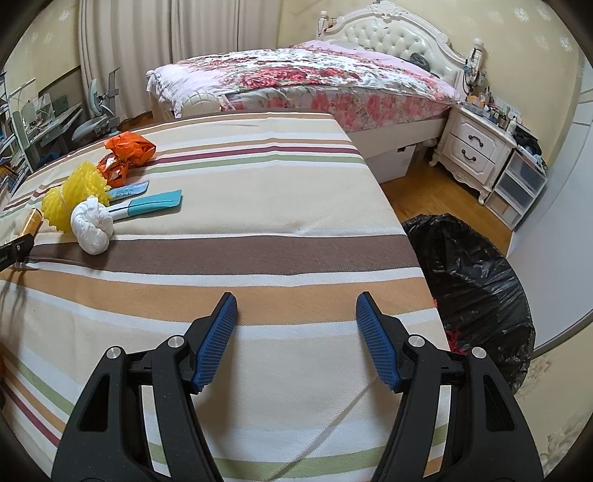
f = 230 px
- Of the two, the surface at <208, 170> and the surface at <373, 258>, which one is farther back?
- The surface at <208, 170>
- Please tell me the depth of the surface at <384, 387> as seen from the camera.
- 9.4 centimeters
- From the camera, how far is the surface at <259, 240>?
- 15.2 centimeters
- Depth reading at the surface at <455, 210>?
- 119.1 centimeters
